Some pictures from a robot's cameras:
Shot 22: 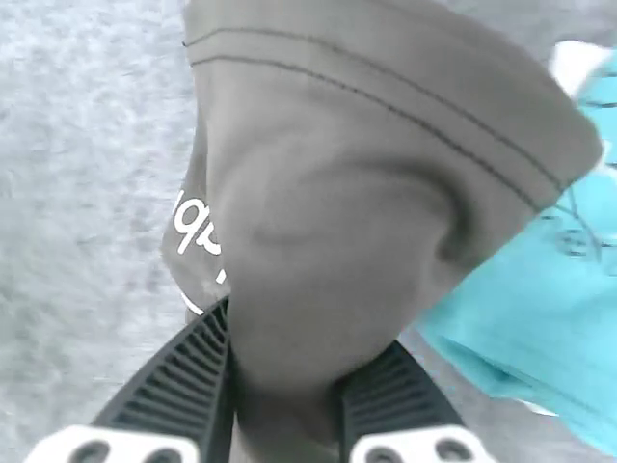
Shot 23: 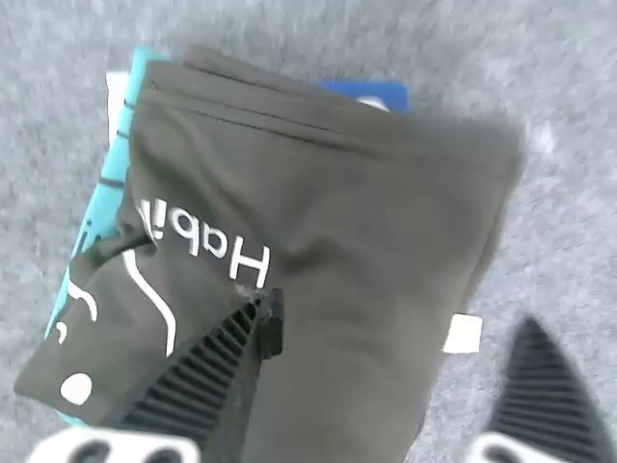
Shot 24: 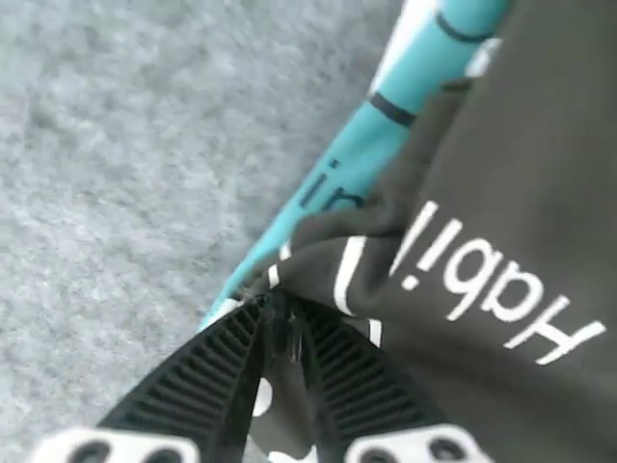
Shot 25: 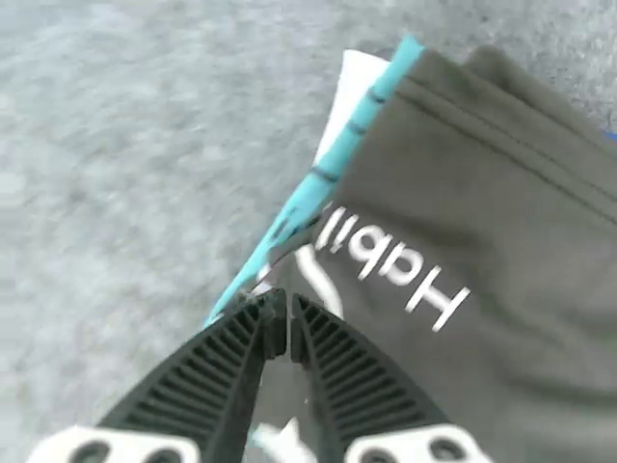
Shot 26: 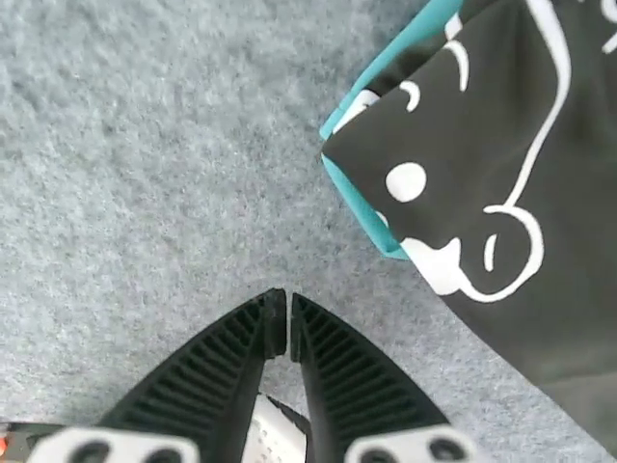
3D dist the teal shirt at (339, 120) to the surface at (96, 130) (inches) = 4.3
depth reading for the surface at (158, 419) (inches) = 3.2
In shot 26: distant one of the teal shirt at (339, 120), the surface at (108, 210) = surface at (108, 210)
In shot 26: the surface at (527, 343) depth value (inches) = 5.2
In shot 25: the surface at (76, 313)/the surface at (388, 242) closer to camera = surface at (388, 242)
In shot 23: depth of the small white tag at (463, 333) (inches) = 10.0
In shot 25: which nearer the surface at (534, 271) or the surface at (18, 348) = surface at (534, 271)
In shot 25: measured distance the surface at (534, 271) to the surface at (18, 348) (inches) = 9.3
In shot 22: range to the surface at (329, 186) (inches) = 3.3
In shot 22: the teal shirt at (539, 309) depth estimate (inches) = 7.9
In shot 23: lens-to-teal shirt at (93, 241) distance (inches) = 7.7
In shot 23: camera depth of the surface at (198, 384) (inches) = 3.6
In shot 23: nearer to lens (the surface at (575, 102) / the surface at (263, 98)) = surface at (263, 98)
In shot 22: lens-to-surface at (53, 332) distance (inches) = 10.3
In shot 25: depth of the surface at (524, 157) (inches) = 6.7
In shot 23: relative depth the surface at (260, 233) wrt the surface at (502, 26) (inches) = -3.0
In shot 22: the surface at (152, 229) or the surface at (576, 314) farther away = surface at (152, 229)
